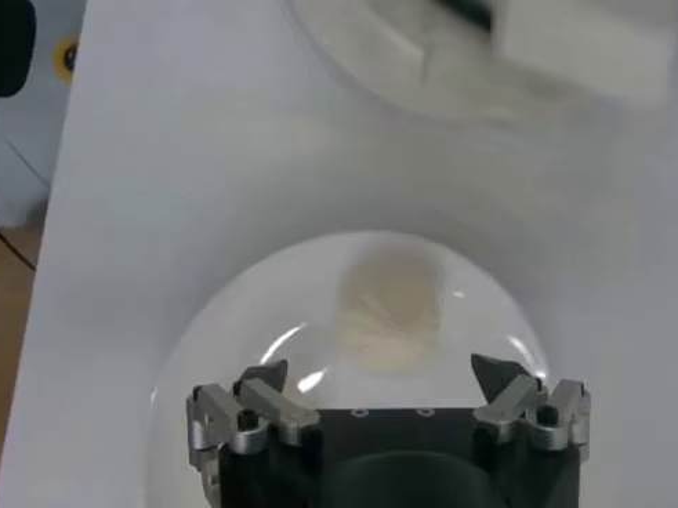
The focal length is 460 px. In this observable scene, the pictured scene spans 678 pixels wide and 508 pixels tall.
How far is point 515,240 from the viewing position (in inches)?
14.98

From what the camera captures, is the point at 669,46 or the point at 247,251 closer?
the point at 669,46

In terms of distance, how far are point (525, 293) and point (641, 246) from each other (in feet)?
0.418

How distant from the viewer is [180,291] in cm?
33.0

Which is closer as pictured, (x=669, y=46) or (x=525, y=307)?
(x=669, y=46)

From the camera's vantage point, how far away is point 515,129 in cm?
38.1

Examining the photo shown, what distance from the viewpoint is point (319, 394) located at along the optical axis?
344 millimetres

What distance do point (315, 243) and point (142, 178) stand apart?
0.423 feet

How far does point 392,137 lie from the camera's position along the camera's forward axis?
36.1 centimetres

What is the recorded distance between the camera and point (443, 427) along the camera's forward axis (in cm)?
15.3

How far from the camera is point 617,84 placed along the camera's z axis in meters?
0.183

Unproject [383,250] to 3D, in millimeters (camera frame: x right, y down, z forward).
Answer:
(33, -3, 334)

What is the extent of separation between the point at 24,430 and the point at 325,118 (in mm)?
300

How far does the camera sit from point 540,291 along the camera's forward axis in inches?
15.15

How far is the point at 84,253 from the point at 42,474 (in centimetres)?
15.1

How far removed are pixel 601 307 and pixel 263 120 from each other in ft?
1.082

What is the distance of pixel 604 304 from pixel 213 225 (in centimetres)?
34.0

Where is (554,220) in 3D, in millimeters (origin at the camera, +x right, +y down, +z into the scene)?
(187, -29, 387)

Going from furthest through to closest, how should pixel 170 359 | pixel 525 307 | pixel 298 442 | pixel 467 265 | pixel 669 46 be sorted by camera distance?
1. pixel 525 307
2. pixel 467 265
3. pixel 170 359
4. pixel 669 46
5. pixel 298 442

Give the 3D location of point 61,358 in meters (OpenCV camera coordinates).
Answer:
(-0.187, 0.070, 0.316)

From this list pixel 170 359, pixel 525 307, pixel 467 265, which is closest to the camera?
pixel 170 359

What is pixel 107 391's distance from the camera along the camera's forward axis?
32.1 cm
